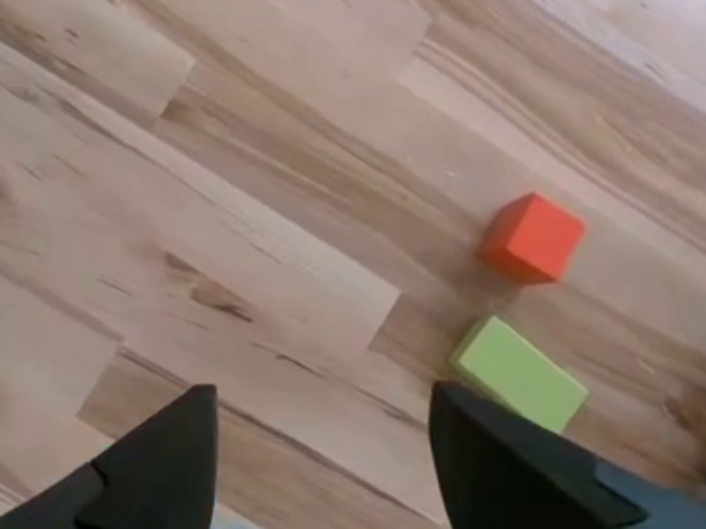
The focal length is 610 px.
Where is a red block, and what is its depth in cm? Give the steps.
Location: (535, 232)
Endpoints: (495, 218), (567, 261)
Apparent size = √((567 - 495)² + (261 - 218)²) = 84 px
True size ≈ 4.0 cm
Depth = focal length · true size / apparent size = 610 · 4.0 / 84 = 29.0 cm
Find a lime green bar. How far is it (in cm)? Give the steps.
Location: (497, 360)
Endpoints: (467, 336), (571, 417)
Apparent size = √((571 - 467)² + (417 - 336)²) = 132 px
True size ≈ 6.3 cm
Depth = focal length · true size / apparent size = 610 · 6.3 / 132 = 29.1 cm
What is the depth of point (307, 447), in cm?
29.3
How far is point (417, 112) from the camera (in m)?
0.304
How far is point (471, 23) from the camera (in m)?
0.309
